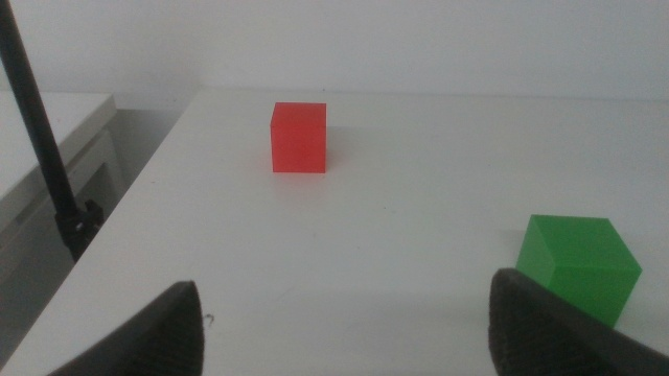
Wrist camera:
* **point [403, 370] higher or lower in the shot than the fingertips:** lower
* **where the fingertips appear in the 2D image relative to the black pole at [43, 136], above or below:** below
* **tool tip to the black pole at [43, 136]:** 40.3 cm
